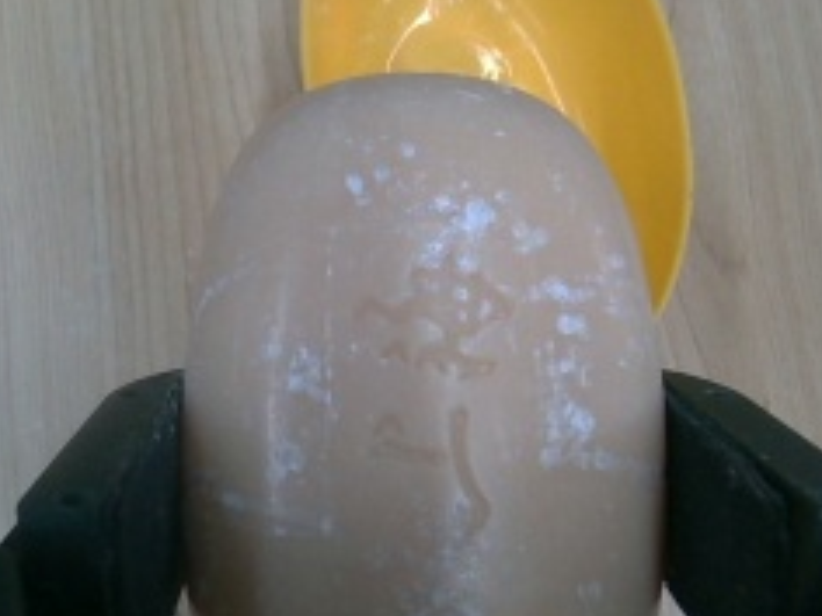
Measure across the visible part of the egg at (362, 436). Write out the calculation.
Physical size ≈ 5.2 cm
Edge pixels: (186, 436), (663, 436)
Size in the image = 663 - 186 = 477 px
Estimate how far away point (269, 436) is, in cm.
7.4
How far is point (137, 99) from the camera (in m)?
0.21
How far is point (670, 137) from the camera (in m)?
0.17
